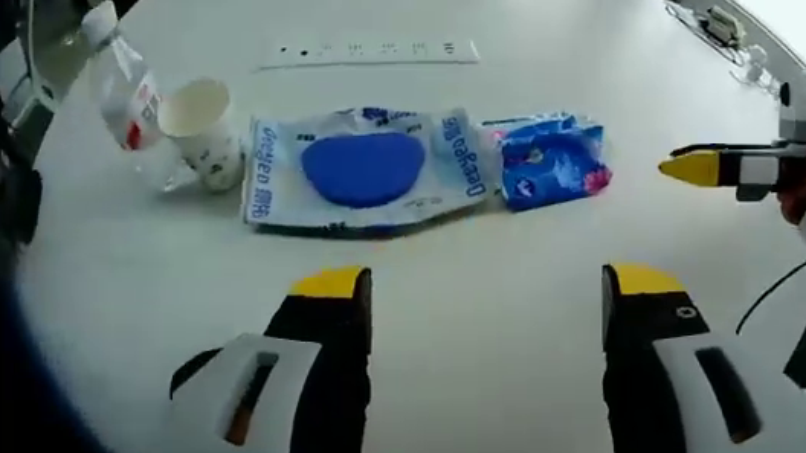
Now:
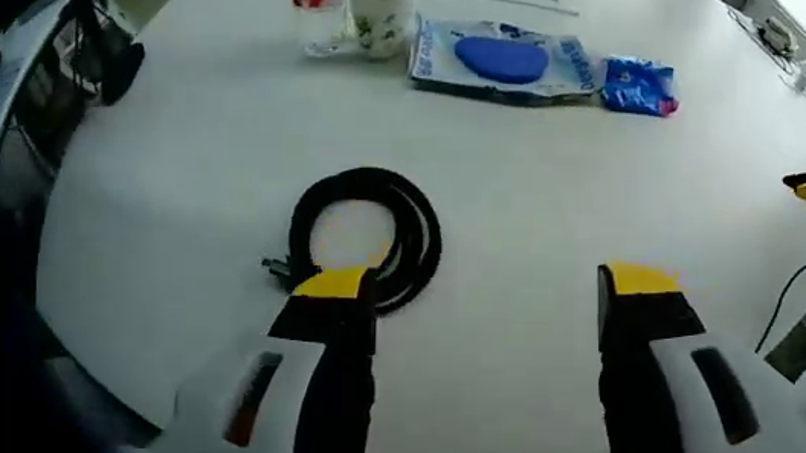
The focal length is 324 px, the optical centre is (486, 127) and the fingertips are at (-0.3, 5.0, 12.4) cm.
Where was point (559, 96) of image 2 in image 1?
[434, 217]
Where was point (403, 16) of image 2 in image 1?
[221, 145]
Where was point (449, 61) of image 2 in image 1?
[295, 185]
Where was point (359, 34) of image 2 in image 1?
[190, 167]
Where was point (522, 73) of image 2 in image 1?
[385, 190]
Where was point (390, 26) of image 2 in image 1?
[211, 161]
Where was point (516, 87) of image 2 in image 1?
[376, 214]
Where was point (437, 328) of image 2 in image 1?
out of view
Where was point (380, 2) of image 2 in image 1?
[187, 140]
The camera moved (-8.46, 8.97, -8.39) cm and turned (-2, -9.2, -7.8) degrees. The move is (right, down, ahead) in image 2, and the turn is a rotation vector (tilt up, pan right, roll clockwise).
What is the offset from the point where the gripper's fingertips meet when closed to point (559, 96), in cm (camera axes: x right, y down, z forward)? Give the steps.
In image 1: (434, 217)
Lens distortion: small
Corrected for the turn = (434, 217) rotated by (2, 9.2, 7.8) degrees = (476, 199)
Parallax in y = 199 - 96 = 103 px
Pixels from centre = 199 - 127 = 72 px
Depth = (focal length * move down - pixels from centre * move ahead) / parallax = (324 * 8.97 - 72 * (-8.39)) / 103 = (2906.28 - (-604.08)) / 103 = 3510.36 / 103 = 34.1 cm
Right of the camera = (x - centre x) * depth / focal length = (559 - 486) * 34.1 / 324 = 7.7 cm
Down from the camera = (y - centre y) * depth / focal length = (96 - 127) * 34.1 / 324 = -3.3 cm
Offset = (right, down, depth) - fingertips = (7.7, -3.3, 34.1) - (-0.3, 5.0, 12.4) = (8.0, -8.3, 21.7) cm
If I closed now, would that point be between the fingertips? no
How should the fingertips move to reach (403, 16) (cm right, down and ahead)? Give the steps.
In image 1: (221, 145)
Lens distortion: too large to triangulate
Depth by eye ~ 29.4 cm
Right of the camera ~ -8.1 cm
Down from the camera ~ -10.9 cm
Offset = (right, down, depth) - fingertips = (-8.1, -10.9, 29.4) - (-0.3, 5.0, 12.4) = (-7.8, -15.9, 17.0) cm
If I closed now, would that point be between the fingertips? no
